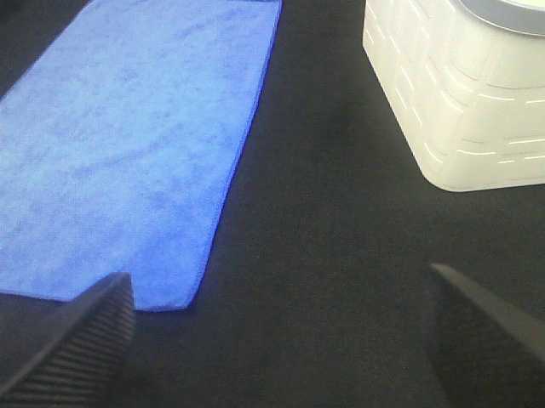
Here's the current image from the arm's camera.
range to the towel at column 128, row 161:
18.4 inches
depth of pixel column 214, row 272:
15.0 inches
